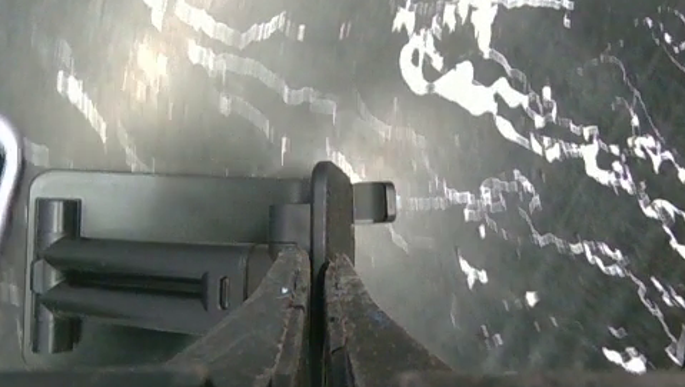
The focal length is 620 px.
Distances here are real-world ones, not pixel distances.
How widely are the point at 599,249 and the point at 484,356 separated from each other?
0.260 feet

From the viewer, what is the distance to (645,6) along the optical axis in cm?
30.4

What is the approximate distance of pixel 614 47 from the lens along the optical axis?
30.1cm

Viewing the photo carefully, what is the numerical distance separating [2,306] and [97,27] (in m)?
0.12

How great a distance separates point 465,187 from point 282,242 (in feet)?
0.51

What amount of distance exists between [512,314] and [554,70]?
0.12 m

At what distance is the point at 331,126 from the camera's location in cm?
26.7

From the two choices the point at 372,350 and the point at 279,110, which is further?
the point at 279,110

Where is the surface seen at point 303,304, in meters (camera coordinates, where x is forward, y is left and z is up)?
(0.108, 0.007, -0.019)

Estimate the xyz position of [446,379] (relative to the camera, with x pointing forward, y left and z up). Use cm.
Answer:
(3.4, -0.6, -1.0)

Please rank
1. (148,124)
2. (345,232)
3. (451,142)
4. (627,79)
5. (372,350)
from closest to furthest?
(372,350), (345,232), (148,124), (451,142), (627,79)

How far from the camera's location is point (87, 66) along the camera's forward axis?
0.781ft

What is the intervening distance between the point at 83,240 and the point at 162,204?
1.40 inches

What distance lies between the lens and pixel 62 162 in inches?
9.40

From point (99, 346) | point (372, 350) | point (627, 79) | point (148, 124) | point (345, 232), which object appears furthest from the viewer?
point (627, 79)

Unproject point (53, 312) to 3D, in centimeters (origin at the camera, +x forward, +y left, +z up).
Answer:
(18.8, 8.9, -3.7)

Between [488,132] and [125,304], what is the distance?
183 mm

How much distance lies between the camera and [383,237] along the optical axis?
27.7cm

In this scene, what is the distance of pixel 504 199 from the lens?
0.29 meters

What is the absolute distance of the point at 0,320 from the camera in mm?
237

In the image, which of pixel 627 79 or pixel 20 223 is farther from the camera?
pixel 627 79

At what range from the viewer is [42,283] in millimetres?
185

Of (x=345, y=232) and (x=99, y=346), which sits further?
(x=99, y=346)
